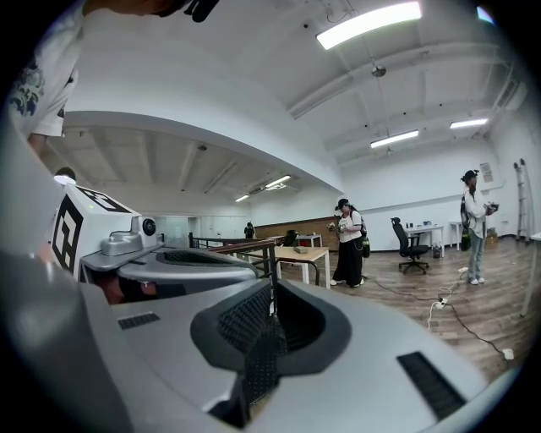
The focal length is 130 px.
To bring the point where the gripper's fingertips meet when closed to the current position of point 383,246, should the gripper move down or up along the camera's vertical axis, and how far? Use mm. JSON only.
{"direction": "down", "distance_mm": 935}

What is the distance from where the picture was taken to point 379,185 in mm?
3440

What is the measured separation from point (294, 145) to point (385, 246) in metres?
4.225

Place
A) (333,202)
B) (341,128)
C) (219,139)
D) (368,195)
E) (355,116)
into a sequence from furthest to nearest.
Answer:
(333,202) → (368,195) → (341,128) → (355,116) → (219,139)

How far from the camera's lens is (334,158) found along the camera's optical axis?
12.850ft

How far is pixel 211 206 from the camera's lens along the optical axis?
6.260m

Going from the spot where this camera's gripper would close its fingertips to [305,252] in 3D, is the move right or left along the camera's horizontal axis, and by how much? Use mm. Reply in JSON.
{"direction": "right", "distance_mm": 482}

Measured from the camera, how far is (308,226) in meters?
5.541

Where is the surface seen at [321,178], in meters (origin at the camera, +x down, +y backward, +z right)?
(-0.892, -2.812, 1.137)

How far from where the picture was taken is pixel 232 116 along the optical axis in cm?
127.3

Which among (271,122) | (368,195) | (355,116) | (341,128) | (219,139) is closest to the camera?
(219,139)

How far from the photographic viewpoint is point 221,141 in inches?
50.41

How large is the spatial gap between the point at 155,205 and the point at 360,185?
855.8 centimetres

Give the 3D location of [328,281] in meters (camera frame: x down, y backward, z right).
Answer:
(1.097, -1.944, 0.944)

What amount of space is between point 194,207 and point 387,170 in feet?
26.879

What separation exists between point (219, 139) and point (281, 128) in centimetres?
123.5

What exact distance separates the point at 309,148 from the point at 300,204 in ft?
10.700

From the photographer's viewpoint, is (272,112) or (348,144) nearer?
(272,112)

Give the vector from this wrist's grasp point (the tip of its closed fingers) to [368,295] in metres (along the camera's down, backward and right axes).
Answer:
(1.137, -1.374, 1.444)

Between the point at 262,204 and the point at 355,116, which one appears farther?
the point at 262,204

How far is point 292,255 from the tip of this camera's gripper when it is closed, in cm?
173.7

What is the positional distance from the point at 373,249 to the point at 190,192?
8.262 meters

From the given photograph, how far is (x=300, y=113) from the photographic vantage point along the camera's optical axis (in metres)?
2.221

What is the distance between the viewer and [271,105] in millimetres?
1860

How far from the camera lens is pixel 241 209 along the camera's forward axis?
6786mm

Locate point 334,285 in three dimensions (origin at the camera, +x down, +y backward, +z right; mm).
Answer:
(1274, -2074, 1139)

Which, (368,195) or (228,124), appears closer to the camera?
(228,124)
